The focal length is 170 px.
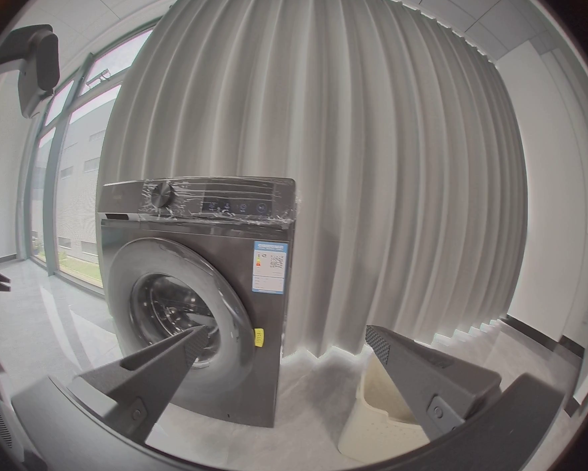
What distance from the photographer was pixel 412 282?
0.83 metres

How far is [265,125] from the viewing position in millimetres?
725

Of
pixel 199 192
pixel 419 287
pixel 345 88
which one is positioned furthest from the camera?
pixel 419 287

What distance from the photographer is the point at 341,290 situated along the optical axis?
836 mm

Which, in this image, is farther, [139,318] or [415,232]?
[415,232]

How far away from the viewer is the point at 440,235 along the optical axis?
0.80 metres

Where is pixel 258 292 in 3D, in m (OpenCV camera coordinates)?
(-0.075, 0.122, 0.353)

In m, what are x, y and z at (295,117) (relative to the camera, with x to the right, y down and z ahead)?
(0.010, -0.561, 0.730)

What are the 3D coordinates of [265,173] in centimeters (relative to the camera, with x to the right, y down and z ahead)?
(-13.0, -28.3, 76.2)

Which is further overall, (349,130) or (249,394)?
(349,130)

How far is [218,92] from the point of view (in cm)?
69.6

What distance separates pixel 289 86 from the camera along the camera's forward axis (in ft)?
2.31

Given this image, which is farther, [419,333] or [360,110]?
[419,333]

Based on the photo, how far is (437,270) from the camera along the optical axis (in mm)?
823

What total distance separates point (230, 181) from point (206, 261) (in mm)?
178

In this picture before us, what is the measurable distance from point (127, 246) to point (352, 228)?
0.86 meters

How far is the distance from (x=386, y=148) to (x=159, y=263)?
1.00m

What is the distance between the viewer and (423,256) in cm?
82.7

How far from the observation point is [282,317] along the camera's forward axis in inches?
14.23

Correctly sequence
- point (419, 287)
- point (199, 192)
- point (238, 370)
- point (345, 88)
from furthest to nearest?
point (419, 287), point (345, 88), point (238, 370), point (199, 192)

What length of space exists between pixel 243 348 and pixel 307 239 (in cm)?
54.3

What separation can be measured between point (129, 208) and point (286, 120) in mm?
747

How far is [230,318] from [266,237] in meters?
0.21
